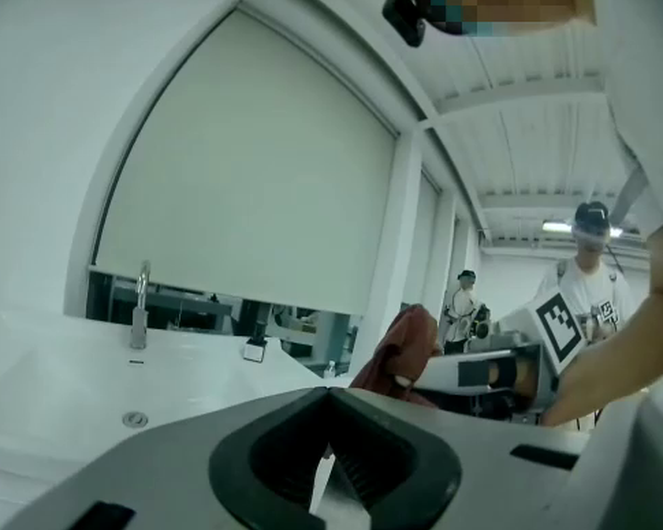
Estimate, in the real 3D scene, the distance from the spot at pixel (x=187, y=320) to the cloth located at (x=398, y=349). Use a full sentence.

The 3D distance between the spot at pixel (x=187, y=320) and the cloth located at (x=398, y=349) comes to 1.50 m.

camera to the cloth located at (x=398, y=349) distance pls
Use a full sentence.

Along the camera's viewing axis, the cloth located at (x=398, y=349) is 0.14 m out.

what is distance of the spot at pixel (x=393, y=287) to the camera
Use a full sentence.

The spot at pixel (x=393, y=287) sits 1.44 m from the camera.

Quick one: depth of the spot at pixel (x=472, y=183)? Use a full sentence.

The range from the camera to the spot at pixel (x=472, y=183) is 2.24 m.

between the spot at pixel (x=368, y=291) and the spot at pixel (x=323, y=303) which is further from camera
Use a full sentence.

Looking at the spot at pixel (x=368, y=291) and the spot at pixel (x=323, y=303), the one further back is the spot at pixel (x=368, y=291).

Depth to the spot at pixel (x=499, y=305), please. Use a full sentence.

Relative to the camera, the spot at pixel (x=499, y=305) sits at a depth of 3.23 m.

